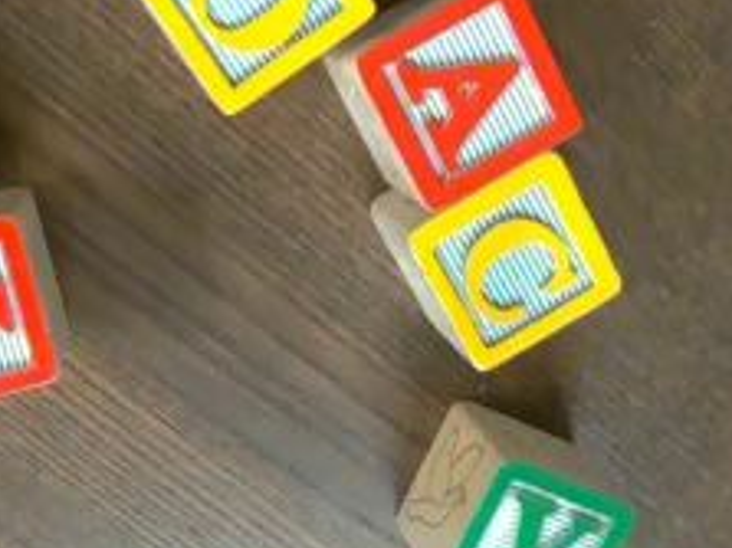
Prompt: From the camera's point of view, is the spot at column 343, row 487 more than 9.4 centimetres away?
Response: Yes.

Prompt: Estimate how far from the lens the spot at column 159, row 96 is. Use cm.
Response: 19.8 centimetres.

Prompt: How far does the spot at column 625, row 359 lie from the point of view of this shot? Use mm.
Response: 233 millimetres.

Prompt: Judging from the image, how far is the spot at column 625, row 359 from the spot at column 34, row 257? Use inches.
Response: 4.9 inches.

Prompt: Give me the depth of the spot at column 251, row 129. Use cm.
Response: 20.3 centimetres.

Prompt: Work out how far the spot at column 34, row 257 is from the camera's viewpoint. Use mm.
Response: 176 millimetres.

